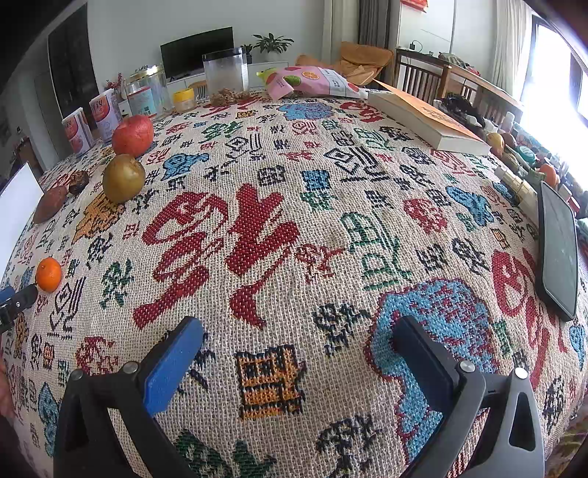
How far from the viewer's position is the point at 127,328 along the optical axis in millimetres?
105

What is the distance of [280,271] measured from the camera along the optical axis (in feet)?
0.426

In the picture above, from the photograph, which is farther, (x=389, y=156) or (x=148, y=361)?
(x=389, y=156)

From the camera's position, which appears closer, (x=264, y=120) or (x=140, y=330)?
(x=140, y=330)

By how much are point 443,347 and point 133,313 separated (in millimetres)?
167

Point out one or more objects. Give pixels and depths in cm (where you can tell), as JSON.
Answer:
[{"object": "thick orange-covered book", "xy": [426, 120], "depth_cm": 24.1}, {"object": "olive-brown fruit", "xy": [123, 178], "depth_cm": 15.5}, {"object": "tangerine", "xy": [49, 274]}, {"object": "apple", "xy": [132, 135], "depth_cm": 20.9}, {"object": "black smartphone", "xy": [558, 250]}]

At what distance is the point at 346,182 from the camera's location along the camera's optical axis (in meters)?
0.184

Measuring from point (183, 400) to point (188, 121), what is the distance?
0.396 m

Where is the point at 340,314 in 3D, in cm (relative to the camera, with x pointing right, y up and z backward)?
(2.3, -3.2, -11.3)

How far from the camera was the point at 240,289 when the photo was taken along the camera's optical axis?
12.3 centimetres

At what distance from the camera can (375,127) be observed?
0.265 metres

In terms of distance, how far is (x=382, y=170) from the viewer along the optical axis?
0.193 m

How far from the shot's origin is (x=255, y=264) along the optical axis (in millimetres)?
133

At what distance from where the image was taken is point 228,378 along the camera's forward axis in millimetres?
93

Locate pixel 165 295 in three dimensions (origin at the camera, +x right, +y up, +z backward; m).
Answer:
(-0.081, -0.027, -0.120)

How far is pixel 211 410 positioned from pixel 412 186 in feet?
0.725

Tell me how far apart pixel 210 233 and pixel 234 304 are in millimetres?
59

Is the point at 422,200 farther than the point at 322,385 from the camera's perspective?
Yes
